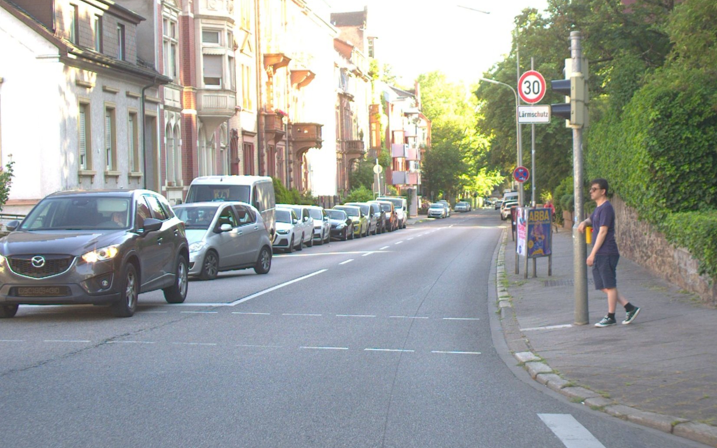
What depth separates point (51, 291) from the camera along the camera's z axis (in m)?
18.1

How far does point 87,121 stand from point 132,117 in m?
4.82

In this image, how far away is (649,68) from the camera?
29.1m

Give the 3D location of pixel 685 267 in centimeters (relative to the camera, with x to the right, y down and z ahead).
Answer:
(507, 68, 2308)

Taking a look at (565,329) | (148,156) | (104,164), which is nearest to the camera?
(565,329)

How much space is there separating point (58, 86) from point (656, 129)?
892 inches

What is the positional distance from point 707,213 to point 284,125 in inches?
2105

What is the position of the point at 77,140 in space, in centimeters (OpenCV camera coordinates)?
(-789, -234, 4168)

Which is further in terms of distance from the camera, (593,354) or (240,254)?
(240,254)

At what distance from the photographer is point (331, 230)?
57.1 meters

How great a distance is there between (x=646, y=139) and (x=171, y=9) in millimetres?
31513

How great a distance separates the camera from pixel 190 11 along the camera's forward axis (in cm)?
5637

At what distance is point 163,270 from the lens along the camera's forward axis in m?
20.1

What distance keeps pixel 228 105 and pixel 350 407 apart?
4857 cm

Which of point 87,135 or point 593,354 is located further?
point 87,135

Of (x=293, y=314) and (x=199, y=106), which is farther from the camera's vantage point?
(x=199, y=106)

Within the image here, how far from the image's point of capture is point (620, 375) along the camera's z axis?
12.5 m

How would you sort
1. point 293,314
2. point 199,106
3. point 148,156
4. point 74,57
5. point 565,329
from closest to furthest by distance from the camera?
point 565,329 < point 293,314 < point 74,57 < point 148,156 < point 199,106

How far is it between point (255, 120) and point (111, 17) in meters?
22.6

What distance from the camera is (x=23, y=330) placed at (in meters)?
17.2

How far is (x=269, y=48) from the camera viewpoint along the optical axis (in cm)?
7340

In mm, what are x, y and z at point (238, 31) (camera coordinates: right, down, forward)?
(-4788, -7626, 59292)

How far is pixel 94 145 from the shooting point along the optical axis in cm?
4357
